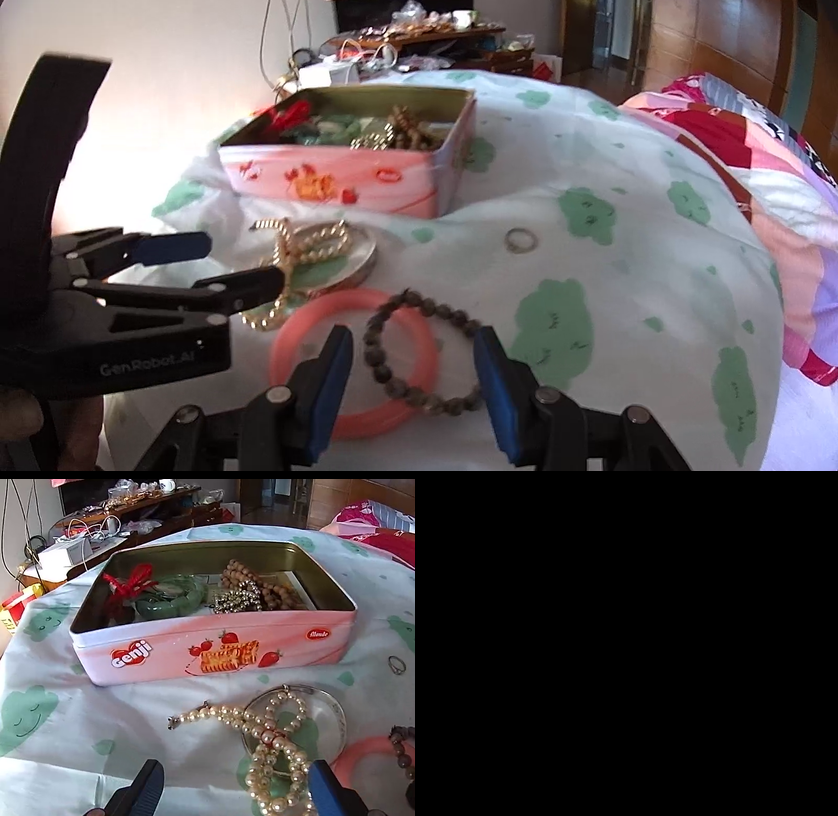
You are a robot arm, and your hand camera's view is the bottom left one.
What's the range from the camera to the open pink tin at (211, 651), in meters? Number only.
0.16
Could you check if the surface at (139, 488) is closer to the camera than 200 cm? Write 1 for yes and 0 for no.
1
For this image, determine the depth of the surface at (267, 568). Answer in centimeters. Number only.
29
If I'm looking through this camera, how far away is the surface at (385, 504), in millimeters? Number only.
1980
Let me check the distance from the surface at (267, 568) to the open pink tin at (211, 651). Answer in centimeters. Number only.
17
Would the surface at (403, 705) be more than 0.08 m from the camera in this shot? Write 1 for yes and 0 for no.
1
